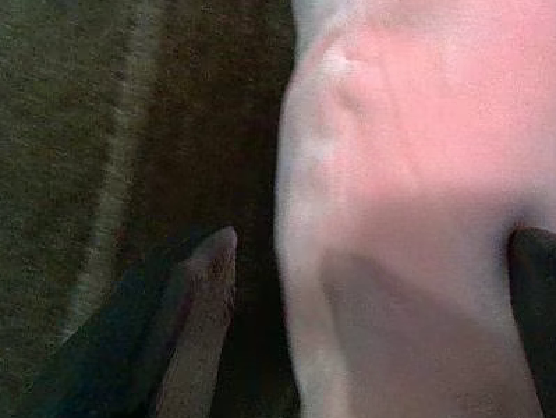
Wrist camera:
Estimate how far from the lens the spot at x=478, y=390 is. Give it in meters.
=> Around 0.106 meters.
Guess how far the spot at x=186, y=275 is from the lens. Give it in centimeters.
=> Around 8.3 centimeters.
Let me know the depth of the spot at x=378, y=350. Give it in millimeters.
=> Around 111 millimeters.
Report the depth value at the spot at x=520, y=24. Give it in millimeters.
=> Around 103 millimeters.
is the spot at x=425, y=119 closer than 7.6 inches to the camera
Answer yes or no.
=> Yes.
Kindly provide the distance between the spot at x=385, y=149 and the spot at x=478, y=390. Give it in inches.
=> Around 1.9 inches.
